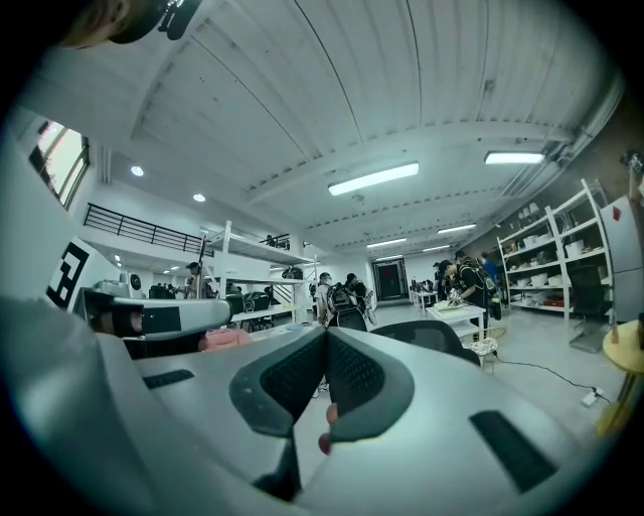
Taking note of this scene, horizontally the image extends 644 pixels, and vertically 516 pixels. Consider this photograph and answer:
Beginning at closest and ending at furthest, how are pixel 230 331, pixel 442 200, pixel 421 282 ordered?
pixel 230 331 → pixel 442 200 → pixel 421 282

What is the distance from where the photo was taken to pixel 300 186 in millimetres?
2489

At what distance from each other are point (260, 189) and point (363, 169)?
1.704 m

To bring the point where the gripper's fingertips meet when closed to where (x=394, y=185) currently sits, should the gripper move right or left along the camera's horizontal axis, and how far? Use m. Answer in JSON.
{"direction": "right", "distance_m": 1.274}

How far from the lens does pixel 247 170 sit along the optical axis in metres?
1.972

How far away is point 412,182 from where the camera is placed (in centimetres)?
243.3

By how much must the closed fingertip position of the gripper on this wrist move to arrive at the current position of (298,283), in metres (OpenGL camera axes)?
(-0.530, -0.546, -2.721)

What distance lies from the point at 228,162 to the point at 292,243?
2.277 meters

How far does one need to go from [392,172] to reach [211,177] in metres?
2.691

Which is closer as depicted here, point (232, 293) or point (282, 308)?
point (232, 293)

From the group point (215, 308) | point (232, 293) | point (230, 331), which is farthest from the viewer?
point (232, 293)

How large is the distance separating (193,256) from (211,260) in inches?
36.27

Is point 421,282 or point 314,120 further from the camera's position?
point 421,282

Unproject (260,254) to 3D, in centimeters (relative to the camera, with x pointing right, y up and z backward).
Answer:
(-106.7, -3.4, -231.5)

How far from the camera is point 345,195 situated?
2.809 m

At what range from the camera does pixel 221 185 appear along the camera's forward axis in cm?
207.7

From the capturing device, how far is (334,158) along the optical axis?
177.4 cm

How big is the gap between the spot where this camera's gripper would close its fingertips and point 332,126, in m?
1.990

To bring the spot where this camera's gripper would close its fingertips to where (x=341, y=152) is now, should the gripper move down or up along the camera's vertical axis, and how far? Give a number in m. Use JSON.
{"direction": "up", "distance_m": 1.338}

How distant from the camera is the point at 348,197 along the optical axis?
9.420ft

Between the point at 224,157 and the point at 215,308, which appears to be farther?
the point at 224,157

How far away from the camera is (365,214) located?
3.590 m

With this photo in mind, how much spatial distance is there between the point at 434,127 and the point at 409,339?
7.313 feet

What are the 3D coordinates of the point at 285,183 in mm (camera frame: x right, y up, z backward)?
(-604, 1003, -2067)

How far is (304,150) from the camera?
5.747ft

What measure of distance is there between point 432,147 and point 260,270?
614.2 centimetres

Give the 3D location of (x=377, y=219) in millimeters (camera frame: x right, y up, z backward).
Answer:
(1241, 801, -3503)
